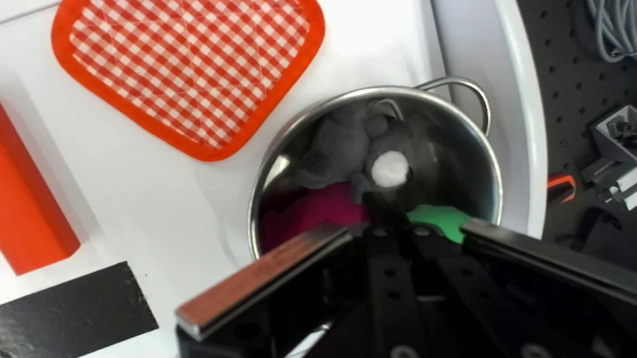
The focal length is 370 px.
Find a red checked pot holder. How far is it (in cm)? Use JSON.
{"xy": [193, 63], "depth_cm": 19.3}
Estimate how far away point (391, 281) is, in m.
0.09
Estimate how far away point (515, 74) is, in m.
0.17
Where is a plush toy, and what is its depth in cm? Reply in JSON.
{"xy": [359, 153], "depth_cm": 19.2}
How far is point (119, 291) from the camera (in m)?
0.22
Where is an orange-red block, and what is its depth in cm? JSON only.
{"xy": [38, 239], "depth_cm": 19.0}
